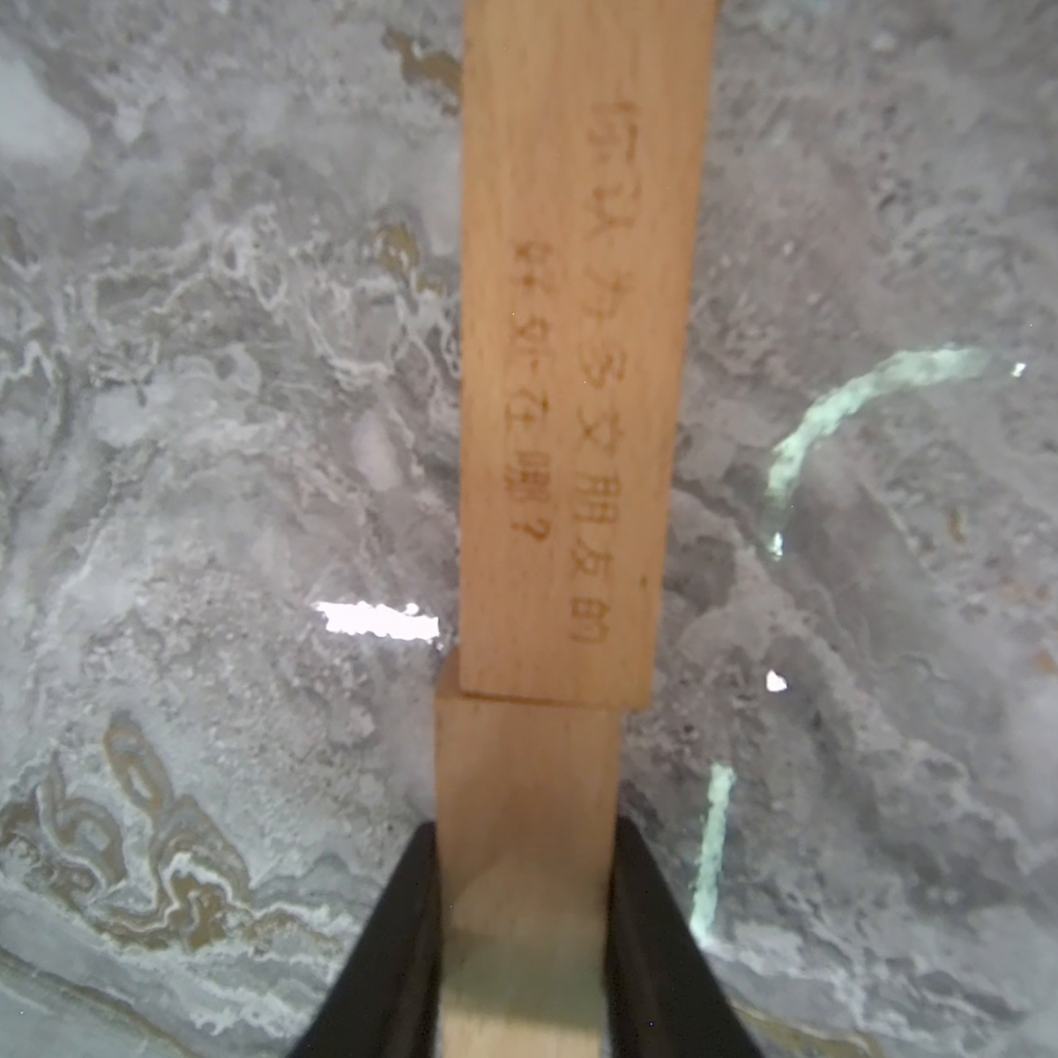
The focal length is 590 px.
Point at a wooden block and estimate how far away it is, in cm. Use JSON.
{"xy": [584, 75], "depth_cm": 5.8}
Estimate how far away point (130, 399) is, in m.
0.088
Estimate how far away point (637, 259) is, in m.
0.061
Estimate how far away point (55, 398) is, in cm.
9.0
